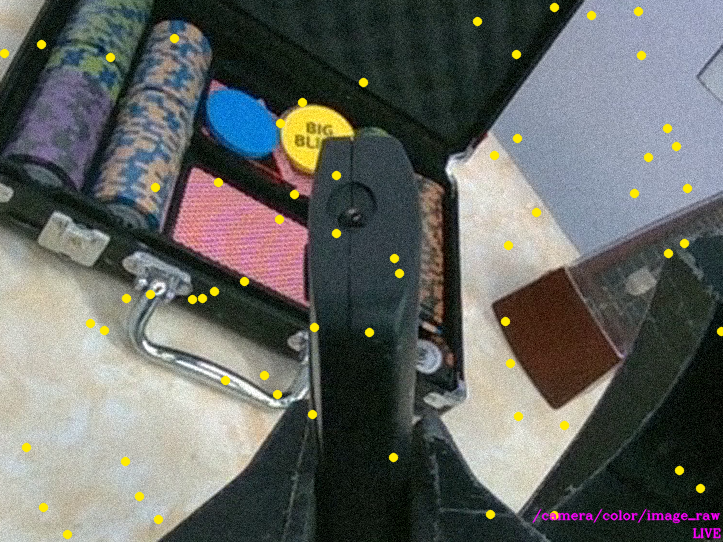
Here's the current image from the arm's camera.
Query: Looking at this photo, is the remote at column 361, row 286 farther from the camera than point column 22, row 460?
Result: No.
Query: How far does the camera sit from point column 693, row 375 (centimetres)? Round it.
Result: Close to 17 cm.
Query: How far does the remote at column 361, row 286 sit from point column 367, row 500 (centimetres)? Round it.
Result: That's roughly 3 cm.
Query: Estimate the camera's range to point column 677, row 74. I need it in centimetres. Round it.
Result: 74 cm or so.
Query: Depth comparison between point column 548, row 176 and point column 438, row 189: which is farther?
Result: Looks like point column 548, row 176.
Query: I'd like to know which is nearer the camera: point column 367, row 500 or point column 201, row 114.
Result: Point column 367, row 500, by the look of it.
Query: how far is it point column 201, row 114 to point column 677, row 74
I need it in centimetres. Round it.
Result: The distance is about 45 cm.
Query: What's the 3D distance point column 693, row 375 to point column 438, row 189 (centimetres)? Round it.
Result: Around 43 cm.
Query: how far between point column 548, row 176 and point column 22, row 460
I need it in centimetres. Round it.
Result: About 61 cm, straight-line.
